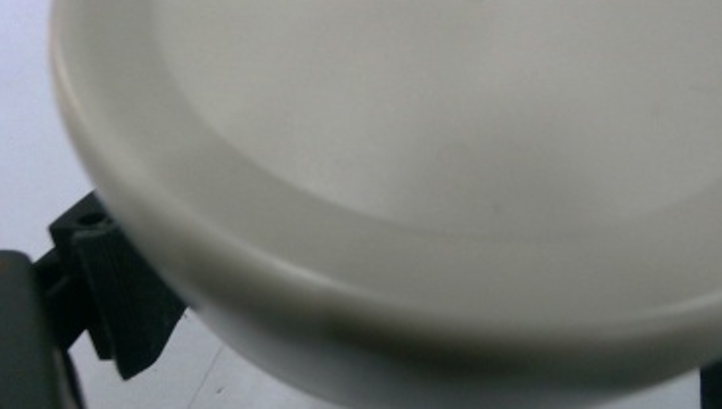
Tell me if point (165, 392) is farther away than point (141, 219).
A. Yes
B. No
A
Work out how far point (141, 219) is from point (165, 392).
A. 0.094 meters
B. 0.061 meters
C. 0.144 meters
D. 0.040 meters
C
What depth would a depth sensor at the camera report for point (185, 322)?
A. 0.406 meters
B. 0.816 meters
C. 0.100 meters
D. 0.202 meters
D
Is it point (98, 290) or point (8, 185) that's closer to the camera?
A. point (98, 290)
B. point (8, 185)
A
i need the depth for point (16, 296)
A. 0.070 meters
B. 0.038 meters
C. 0.239 meters
D. 0.130 meters
A
